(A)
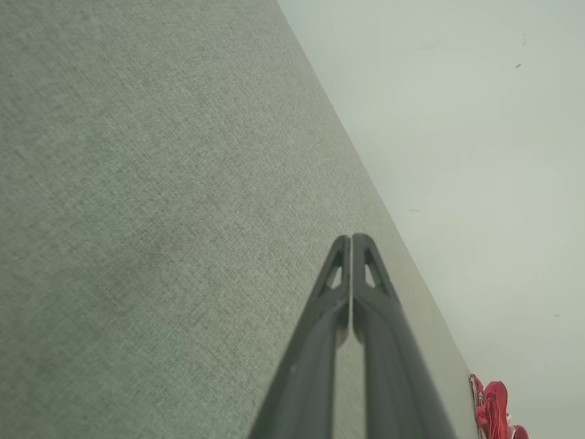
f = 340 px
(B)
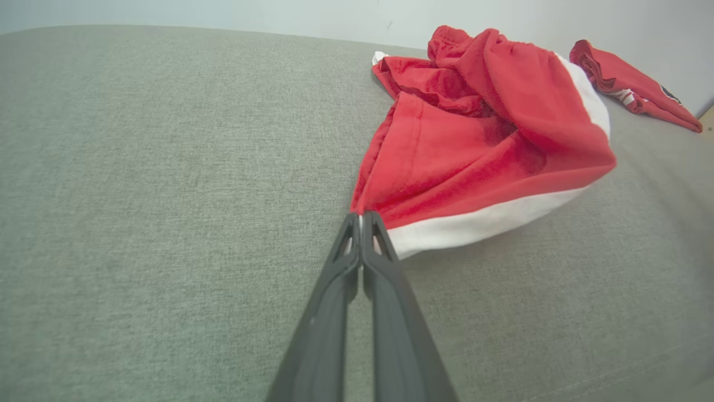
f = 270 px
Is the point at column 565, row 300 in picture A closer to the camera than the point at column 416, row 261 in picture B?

No

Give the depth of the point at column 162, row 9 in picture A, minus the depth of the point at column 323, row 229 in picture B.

7.5cm

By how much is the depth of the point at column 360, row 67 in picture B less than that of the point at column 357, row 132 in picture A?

30.4cm

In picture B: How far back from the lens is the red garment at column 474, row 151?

18.7cm

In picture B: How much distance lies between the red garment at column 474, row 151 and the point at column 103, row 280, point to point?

22.5cm

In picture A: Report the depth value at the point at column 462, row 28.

47.6cm

